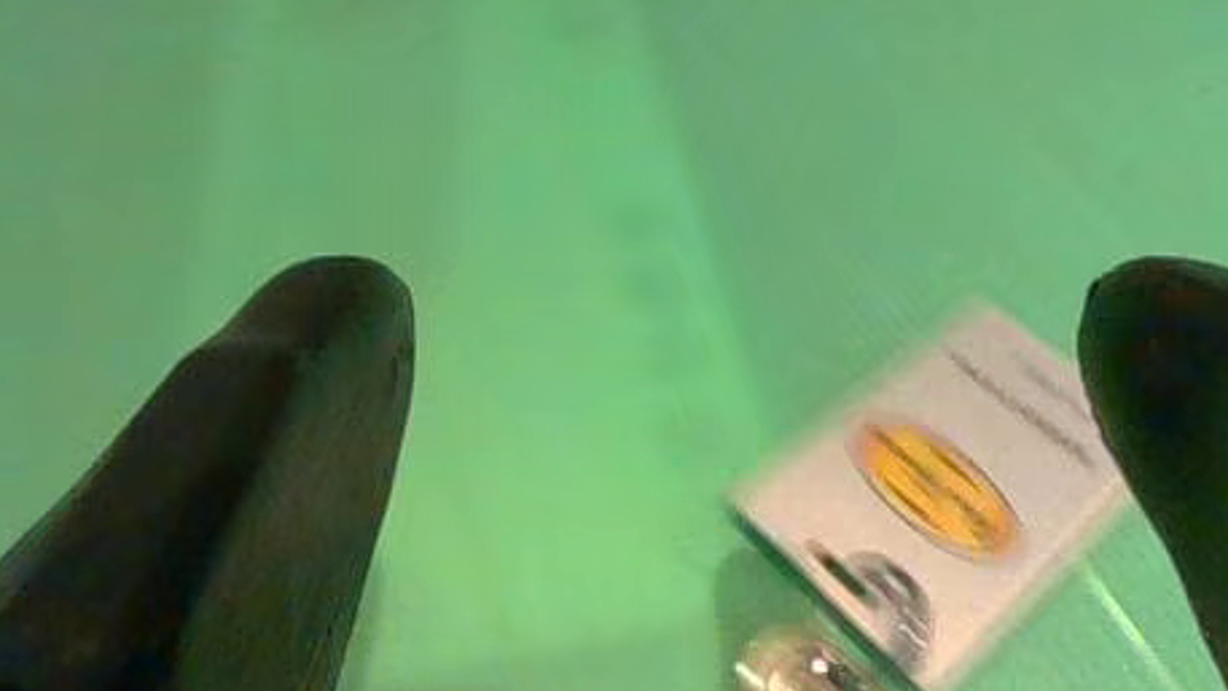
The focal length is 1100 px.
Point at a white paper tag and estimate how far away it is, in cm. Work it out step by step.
Pixel: (944, 493)
Edges: (864, 397), (1050, 583)
Apparent size = √((1050 − 864)² + (583 − 397)²) = 263 px
Physical size ≈ 5.2 cm
Distance from the camera = focal length × physical size / apparent size = 1100 × 5.2 / 263 = 21.7 cm
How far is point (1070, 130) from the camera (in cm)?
30.5
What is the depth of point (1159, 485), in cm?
9.2
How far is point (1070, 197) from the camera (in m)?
0.287
